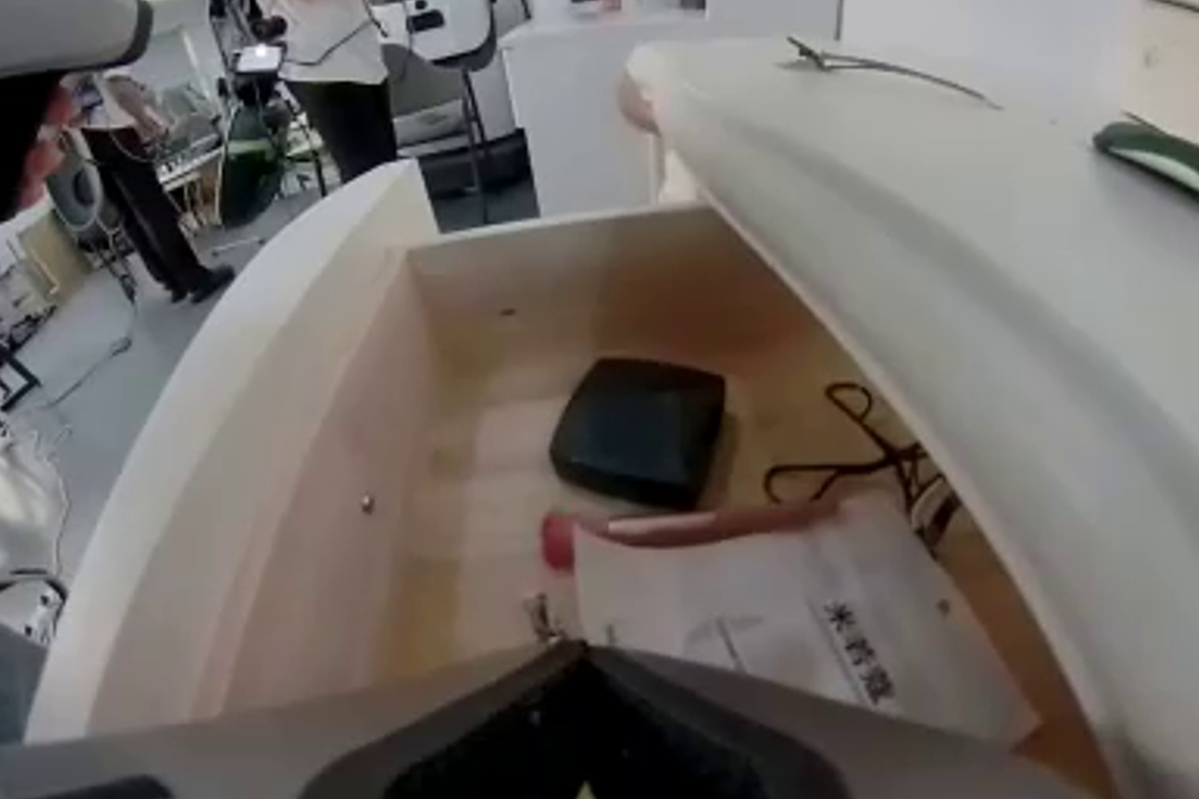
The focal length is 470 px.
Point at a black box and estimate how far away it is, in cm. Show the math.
Position in the image: (635, 432)
Edges: (560, 412), (715, 451)
Span in the image = √((715 - 560)² + (451 - 412)²) = 160 px
Physical span ≈ 6.8 cm
Depth = focal length · physical span / span in the image = 470 · 6.8 / 160 = 20.0 cm
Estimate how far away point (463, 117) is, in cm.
180.6
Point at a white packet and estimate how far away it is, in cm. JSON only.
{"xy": [828, 632], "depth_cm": 14.1}
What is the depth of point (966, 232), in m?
0.060
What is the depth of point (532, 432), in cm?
22.4
